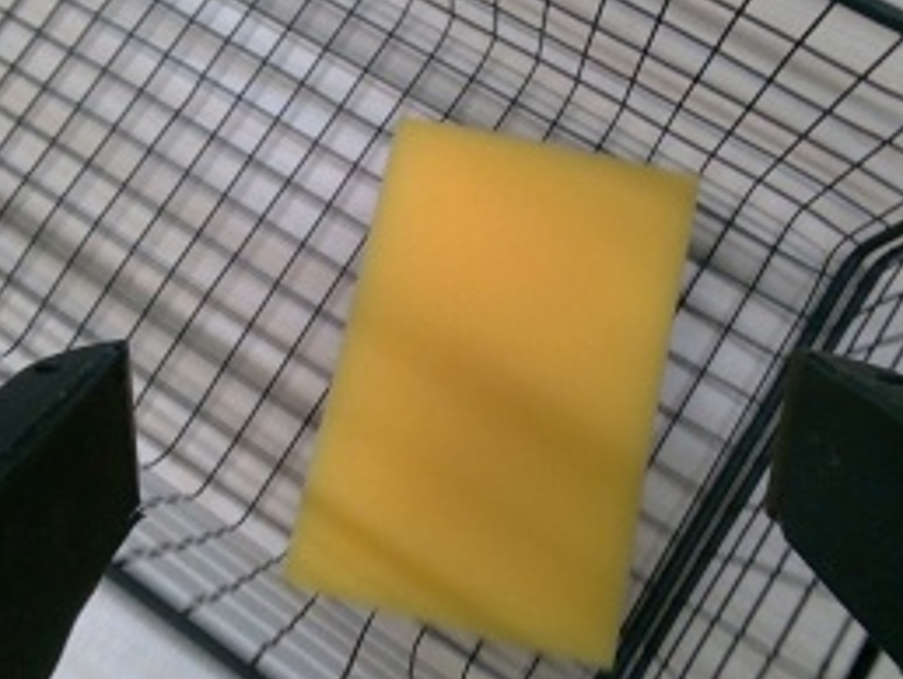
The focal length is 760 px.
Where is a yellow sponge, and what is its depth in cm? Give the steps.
Position in the image: (502, 379)
Edges: (445, 623), (563, 151)
Size in the image = sqrt((563 - 445)^2 + (623 - 151)^2) = 487 px
True size ≈ 10.1 cm
Distance from the camera = focal length * true size / size in the image = 760 * 10.1 / 487 = 15.8 cm
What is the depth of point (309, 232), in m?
0.21
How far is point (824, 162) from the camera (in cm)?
19.8
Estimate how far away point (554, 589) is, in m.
0.14
